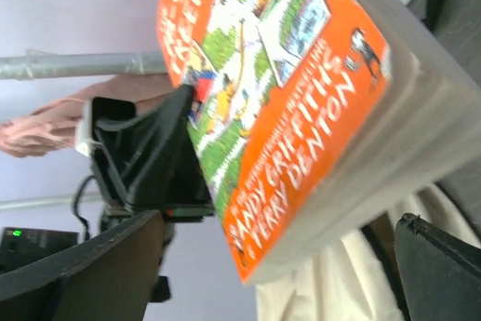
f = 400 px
Prompt: How far do the arm's fingertips sit from the cloth near x=37, y=133?
Response: 34.6 cm

Prompt: whats the distance to the orange book near x=270, y=37 from the gripper fingers
Response: 7.5 cm

